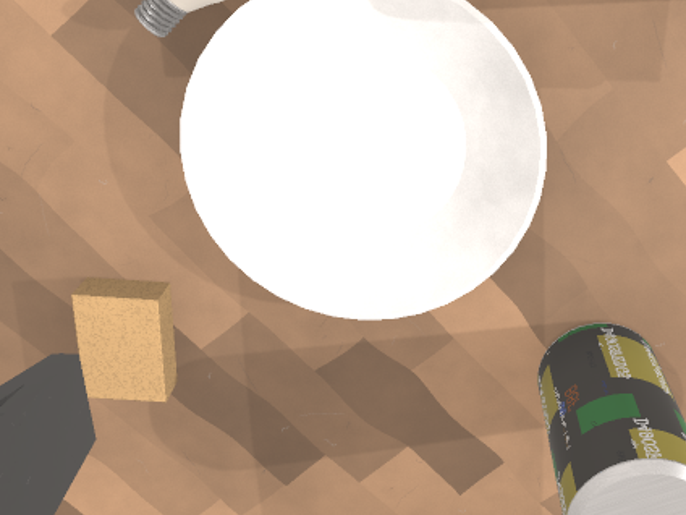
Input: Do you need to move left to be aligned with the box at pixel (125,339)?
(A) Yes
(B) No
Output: (A)
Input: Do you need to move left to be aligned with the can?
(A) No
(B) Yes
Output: (A)
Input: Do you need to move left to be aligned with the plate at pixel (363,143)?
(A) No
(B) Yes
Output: (B)
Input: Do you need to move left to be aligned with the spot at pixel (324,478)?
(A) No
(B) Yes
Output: (B)
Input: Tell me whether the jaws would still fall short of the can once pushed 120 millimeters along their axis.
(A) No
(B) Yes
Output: (B)
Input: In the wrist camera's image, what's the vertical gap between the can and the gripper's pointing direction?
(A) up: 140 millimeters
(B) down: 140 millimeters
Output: (B)
